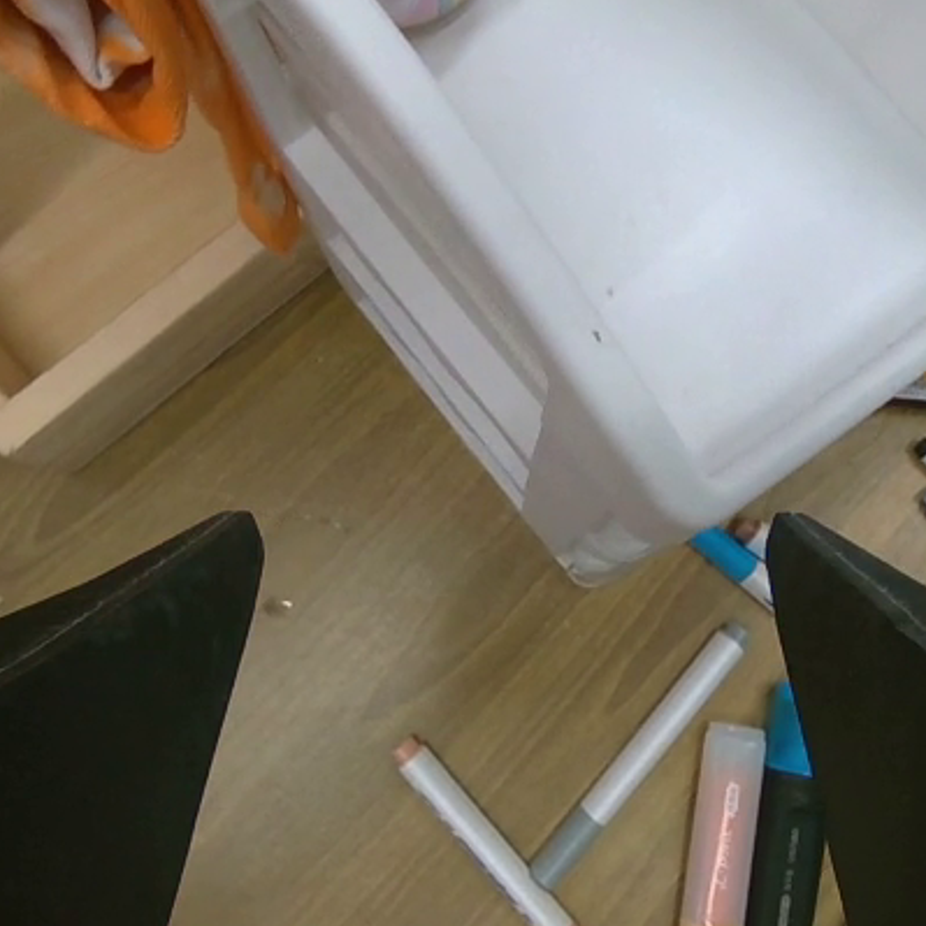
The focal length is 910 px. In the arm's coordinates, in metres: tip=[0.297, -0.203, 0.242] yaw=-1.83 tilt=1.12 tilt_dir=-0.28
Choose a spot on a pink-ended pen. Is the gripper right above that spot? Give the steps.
Pink-ended pen: at (421, 767)
Spot straight below the gripper: (508, 600)
Offset right in the image ≈ -0.033 m
Offset up in the image ≈ -0.063 m
Image right, in the arm's axes = (cos(yaw), sin(yaw)) = (cos(-1.83), sin(-1.83)) = (-0.256, -0.967)
Image up, in the arm's axes = (-sin(yaw), cos(yaw)) = (0.967, -0.256)
Move = offset right · image right + offset up · image up = -0.033 · (-0.256, -0.967) + (-0.063) · (0.967, -0.256) = (-0.052, 0.048) m
New position = tip + move = (0.297, -0.203) + (-0.052, 0.048) = (0.245, -0.155) m
Distance to move = √((-0.052)² + 0.048²) = 0.071 m
Lined up (within 0.02 m)? 0.071 ≥ 0.02, so no
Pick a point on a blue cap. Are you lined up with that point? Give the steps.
Blue cap: at (783, 732)
Spot straight below the gripper: (508, 600)
Offset right in the image ≈ 0.106 m
Offset up in the image ≈ -0.050 m
Image right, in the arm's axes = (cos(yaw), sin(yaw)) = (cos(-1.83), sin(-1.83)) = (-0.256, -0.967)
Image up, in the arm's axes = (-sin(yaw), cos(yaw)) = (0.967, -0.256)
Move = offset right · image right + offset up · image up = 0.106 · (-0.256, -0.967) + (-0.050) · (0.967, -0.256) = (-0.075, -0.090) m
New position = tip + move = (0.297, -0.203) + (-0.075, -0.090) = (0.222, -0.293) m
Distance to move = √((-0.075)² + (-0.090)²) = 0.117 m
Lined up (within 0.02 m)? 0.117 ≥ 0.02, so no
